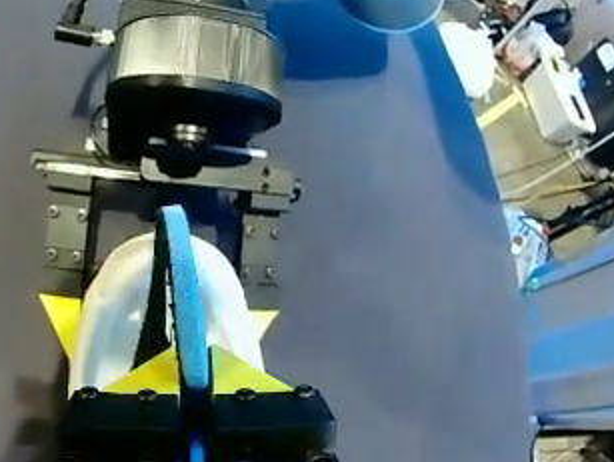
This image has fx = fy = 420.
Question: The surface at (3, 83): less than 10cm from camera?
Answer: Nope.

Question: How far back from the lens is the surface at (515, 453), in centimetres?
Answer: 32.1cm or so.

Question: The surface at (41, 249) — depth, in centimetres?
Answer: It's about 21.8cm away.

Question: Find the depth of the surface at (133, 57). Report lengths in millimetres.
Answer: It's about 121mm away.

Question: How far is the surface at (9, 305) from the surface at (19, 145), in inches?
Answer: They're about 4.3in apart.

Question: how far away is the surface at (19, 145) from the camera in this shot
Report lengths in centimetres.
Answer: The camera is 22.9cm from the surface at (19, 145).

